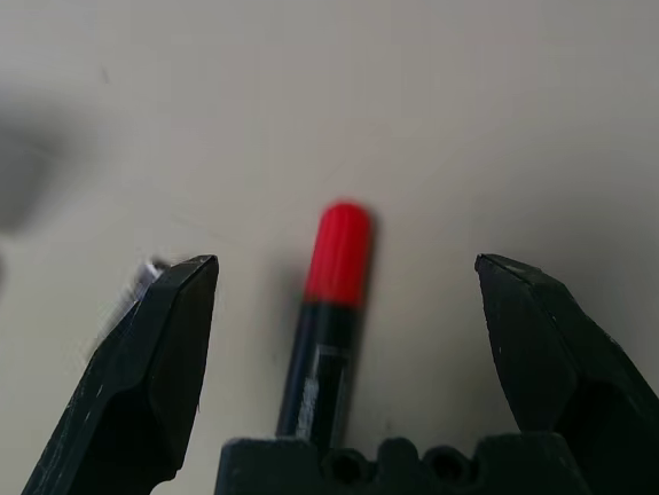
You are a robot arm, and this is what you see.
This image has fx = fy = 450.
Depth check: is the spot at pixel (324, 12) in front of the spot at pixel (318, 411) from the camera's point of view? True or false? False
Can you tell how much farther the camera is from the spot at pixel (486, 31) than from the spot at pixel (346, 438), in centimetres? 2.5 cm
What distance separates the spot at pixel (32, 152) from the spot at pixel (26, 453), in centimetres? 10.9 cm
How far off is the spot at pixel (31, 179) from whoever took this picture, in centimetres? 16.6 cm
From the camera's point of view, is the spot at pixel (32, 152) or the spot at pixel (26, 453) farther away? The spot at pixel (32, 152)
